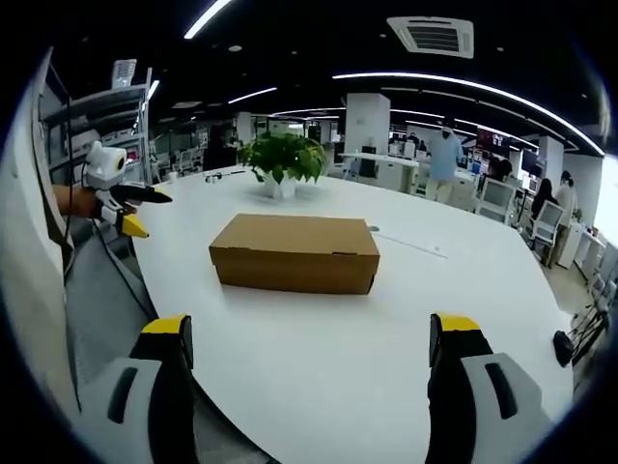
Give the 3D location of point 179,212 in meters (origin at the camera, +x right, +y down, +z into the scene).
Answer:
(-0.555, -0.069, 0.736)

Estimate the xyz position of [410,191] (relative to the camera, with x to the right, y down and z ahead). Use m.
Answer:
(1.676, -0.609, 3.063)

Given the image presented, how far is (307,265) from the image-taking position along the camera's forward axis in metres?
0.33

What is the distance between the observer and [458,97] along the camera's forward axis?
119.30 inches

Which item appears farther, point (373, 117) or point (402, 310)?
point (373, 117)

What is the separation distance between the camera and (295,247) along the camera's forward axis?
0.33 metres

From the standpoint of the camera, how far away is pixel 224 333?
0.27 meters

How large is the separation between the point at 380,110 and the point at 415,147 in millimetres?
1440

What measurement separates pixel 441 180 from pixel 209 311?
284.9cm

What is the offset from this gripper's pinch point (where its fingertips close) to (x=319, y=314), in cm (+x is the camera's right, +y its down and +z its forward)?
(0.4, 8.7, 18.9)

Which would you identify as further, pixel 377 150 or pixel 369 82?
pixel 377 150

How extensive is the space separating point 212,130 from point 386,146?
5.36 meters

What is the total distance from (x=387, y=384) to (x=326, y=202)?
725mm

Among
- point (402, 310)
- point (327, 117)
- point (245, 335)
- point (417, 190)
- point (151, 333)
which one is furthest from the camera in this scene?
point (327, 117)

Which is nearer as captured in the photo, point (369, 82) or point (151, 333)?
point (151, 333)

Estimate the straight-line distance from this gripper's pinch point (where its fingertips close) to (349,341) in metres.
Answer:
0.18

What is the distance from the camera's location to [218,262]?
1.133 feet

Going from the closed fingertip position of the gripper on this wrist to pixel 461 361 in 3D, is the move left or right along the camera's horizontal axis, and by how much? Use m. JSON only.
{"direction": "right", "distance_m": 0.050}

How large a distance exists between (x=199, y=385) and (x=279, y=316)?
17.4cm

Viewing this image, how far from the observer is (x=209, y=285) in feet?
1.19

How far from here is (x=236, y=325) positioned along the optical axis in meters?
0.28

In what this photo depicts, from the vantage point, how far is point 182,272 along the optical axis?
1.286ft

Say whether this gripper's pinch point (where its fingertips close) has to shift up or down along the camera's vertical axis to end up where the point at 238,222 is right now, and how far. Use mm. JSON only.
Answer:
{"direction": "up", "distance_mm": 68}

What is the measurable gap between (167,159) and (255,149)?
568.5cm

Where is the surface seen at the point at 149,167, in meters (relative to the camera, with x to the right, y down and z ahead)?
(-1.716, -0.649, 1.602)

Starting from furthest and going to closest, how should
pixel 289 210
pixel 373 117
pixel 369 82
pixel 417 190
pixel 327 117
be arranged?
pixel 327 117 → pixel 373 117 → pixel 369 82 → pixel 417 190 → pixel 289 210

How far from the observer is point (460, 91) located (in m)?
2.87
